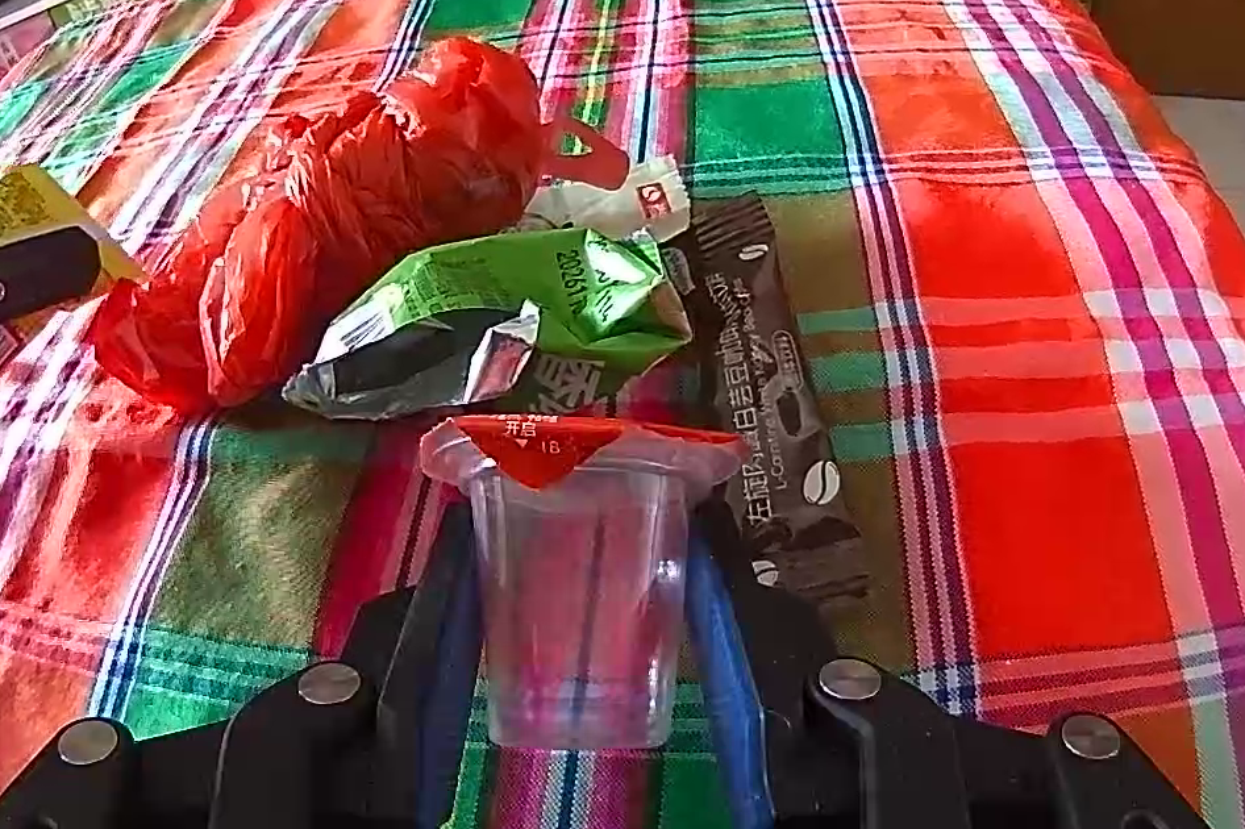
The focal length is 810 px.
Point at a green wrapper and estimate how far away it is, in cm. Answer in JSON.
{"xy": [515, 319], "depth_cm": 12.0}
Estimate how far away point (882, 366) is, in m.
0.16
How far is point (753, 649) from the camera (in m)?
0.08
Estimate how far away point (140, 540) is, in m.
0.16
